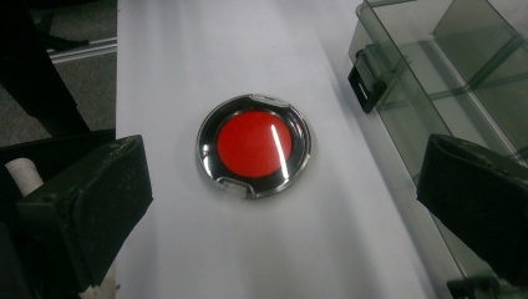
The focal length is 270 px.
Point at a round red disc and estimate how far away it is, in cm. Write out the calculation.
Location: (253, 145)
Edges: (228, 169), (279, 118)
Apparent size = sqrt((279 - 228)^2 + (169 - 118)^2) = 72 px
Actual size: about 4.0 cm
Depth = focal length * actual size / apparent size = 270 * 4.0 / 72 = 15.0 cm
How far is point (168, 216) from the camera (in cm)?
13.7
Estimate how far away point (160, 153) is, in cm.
15.3
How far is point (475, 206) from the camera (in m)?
0.066
